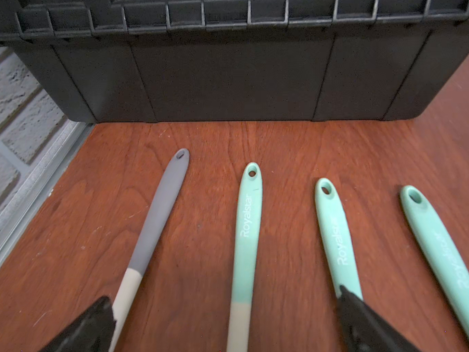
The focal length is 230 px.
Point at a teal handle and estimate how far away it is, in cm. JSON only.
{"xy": [435, 240], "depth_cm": 15.7}
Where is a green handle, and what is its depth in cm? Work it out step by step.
Position in the image: (250, 196)
Edge pixels: (242, 302), (253, 162)
Apparent size = sqrt((253 - 242)**2 + (302 - 162)**2) = 140 px
True size ~ 10.7 cm
Distance = focal length * true size / apparent size = 230 * 10.7 / 140 = 17.6 cm
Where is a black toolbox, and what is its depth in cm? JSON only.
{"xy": [149, 39], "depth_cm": 18.3}
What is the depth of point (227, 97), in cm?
22.8
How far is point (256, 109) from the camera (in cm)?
23.9
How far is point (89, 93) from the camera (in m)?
0.242
